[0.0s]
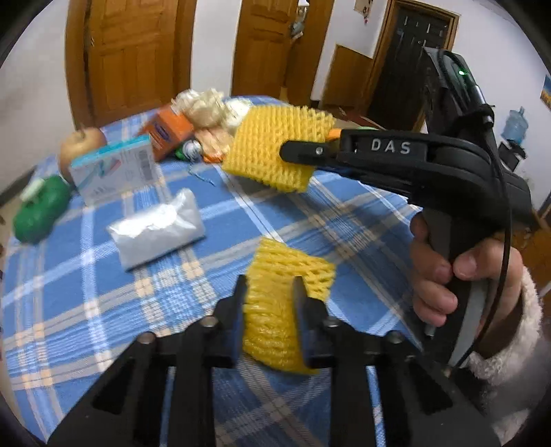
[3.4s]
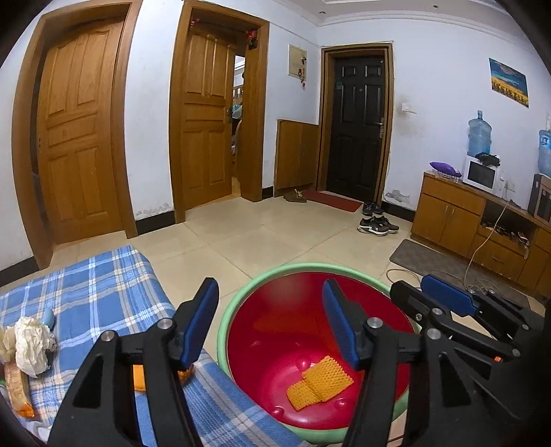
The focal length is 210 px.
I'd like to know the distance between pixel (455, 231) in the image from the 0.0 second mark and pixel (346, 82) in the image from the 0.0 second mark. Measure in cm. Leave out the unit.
281.2

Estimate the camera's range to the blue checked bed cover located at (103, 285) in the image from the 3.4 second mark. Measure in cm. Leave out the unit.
21.5

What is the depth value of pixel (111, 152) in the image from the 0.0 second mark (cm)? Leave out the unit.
14.8

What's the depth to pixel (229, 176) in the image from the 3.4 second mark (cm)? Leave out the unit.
238.1

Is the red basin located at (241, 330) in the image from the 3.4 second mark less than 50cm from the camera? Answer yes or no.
yes

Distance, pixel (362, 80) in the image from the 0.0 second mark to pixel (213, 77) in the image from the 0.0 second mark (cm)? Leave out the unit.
198.2

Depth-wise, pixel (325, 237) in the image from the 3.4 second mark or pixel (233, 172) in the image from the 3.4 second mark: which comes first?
pixel (325, 237) in the image from the 3.4 second mark

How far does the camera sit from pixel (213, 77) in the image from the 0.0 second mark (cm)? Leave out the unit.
136.3

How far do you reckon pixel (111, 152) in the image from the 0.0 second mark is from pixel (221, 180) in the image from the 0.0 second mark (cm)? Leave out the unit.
11.9

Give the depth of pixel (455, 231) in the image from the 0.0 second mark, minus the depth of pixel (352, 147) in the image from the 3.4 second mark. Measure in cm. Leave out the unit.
-234.6

